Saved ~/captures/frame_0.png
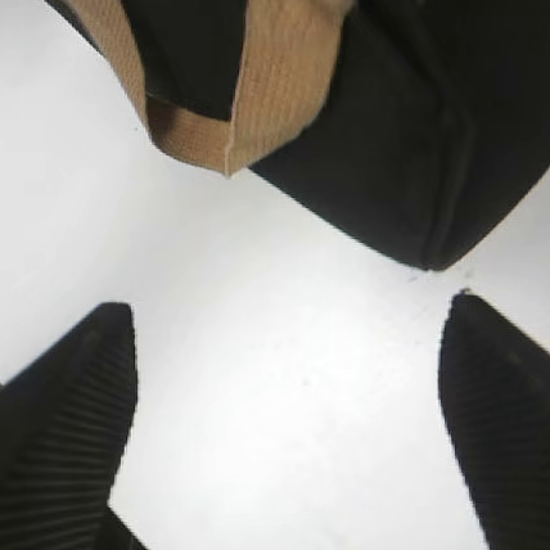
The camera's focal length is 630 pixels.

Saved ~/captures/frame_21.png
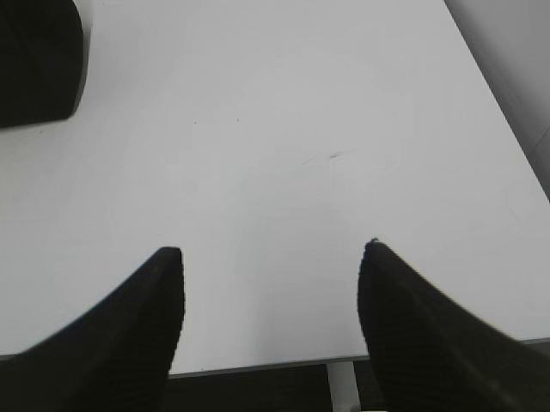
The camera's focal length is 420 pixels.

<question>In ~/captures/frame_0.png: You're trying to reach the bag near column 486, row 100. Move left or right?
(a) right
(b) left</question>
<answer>(a) right</answer>
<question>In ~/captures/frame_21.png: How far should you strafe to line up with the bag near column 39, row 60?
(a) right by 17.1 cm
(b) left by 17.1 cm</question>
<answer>(b) left by 17.1 cm</answer>
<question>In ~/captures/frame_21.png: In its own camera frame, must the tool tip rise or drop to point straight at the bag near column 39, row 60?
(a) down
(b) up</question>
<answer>(b) up</answer>
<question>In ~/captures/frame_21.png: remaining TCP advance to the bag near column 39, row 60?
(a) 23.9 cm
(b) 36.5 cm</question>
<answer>(a) 23.9 cm</answer>
